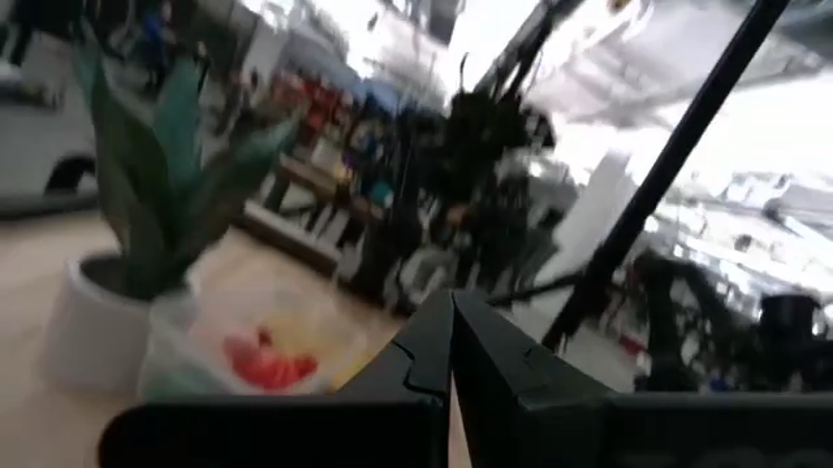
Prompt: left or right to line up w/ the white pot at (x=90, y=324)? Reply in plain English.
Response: Relative to the gripper, the white pot at (x=90, y=324) is on the left.

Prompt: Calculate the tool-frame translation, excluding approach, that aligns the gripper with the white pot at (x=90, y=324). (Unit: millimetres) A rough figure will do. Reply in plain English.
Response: To line the gripper up with the white pot at (x=90, y=324) in its own frame, it should move 241 millimeters to the left and 102 millimeters down.

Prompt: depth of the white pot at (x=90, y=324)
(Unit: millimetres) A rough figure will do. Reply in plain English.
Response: The distance between the lens and the white pot at (x=90, y=324) is 293 millimeters.

